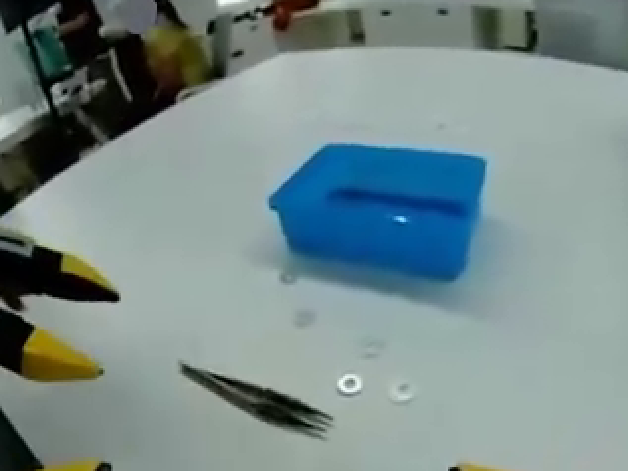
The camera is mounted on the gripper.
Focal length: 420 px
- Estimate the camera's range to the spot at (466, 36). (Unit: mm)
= 2337
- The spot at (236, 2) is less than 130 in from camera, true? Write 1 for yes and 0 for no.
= 0
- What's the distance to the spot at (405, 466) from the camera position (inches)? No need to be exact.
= 8
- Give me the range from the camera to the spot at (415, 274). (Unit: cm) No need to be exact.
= 33
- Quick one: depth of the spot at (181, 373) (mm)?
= 282
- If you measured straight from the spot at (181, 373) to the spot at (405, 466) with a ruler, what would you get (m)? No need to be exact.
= 0.17
